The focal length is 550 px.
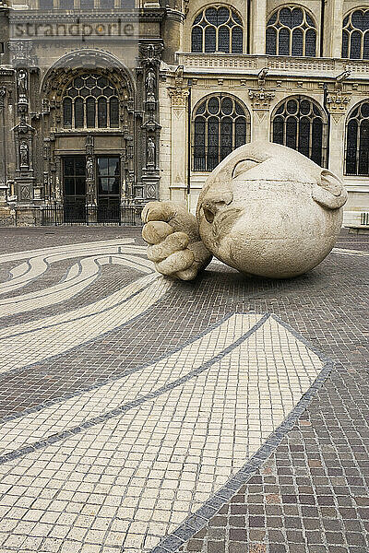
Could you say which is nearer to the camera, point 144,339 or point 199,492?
point 199,492

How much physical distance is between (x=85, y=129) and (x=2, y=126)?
4.17m

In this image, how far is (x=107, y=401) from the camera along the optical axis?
4801 mm

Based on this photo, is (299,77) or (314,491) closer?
(314,491)

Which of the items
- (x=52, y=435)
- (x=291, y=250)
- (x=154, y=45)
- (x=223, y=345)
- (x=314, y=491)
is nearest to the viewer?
(x=314, y=491)

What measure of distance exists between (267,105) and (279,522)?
26.9 m

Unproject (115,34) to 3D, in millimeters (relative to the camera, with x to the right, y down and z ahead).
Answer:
(-3363, -11851, 27062)

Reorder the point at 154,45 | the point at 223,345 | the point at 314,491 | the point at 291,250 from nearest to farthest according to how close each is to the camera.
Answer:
1. the point at 314,491
2. the point at 223,345
3. the point at 291,250
4. the point at 154,45

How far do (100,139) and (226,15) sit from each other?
9.21 metres

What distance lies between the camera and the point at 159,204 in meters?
9.52

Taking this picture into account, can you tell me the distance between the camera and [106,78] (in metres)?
27.9

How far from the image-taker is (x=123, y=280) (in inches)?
419

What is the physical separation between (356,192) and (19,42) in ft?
60.4

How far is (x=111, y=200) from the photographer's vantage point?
2852 cm

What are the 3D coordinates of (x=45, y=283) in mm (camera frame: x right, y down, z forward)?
(-2679, 134, 10672)

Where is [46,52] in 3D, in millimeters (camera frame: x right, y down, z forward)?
(-6804, -11082, 27281)

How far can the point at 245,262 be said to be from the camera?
862 centimetres

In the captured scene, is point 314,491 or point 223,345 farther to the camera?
point 223,345

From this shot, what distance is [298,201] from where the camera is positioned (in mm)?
8469

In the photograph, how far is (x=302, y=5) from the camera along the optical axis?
94.5 ft

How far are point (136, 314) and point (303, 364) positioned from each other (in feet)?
9.64

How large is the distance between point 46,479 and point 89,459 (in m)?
0.35

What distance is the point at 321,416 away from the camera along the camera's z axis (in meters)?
4.47
